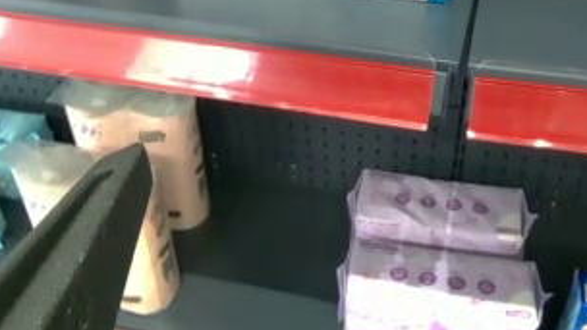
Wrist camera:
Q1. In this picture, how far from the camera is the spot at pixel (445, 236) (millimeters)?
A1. The depth is 710 millimeters.

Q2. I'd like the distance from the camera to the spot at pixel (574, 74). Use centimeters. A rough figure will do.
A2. That's 39 centimeters.

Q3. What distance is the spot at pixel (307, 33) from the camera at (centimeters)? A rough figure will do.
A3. Its depth is about 44 centimeters.

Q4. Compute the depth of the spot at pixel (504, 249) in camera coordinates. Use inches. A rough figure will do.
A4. Approximately 27 inches.

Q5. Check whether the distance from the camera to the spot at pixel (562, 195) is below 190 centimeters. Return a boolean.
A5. true

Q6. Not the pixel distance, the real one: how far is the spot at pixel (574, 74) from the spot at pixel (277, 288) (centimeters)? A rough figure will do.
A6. Roughly 49 centimeters.

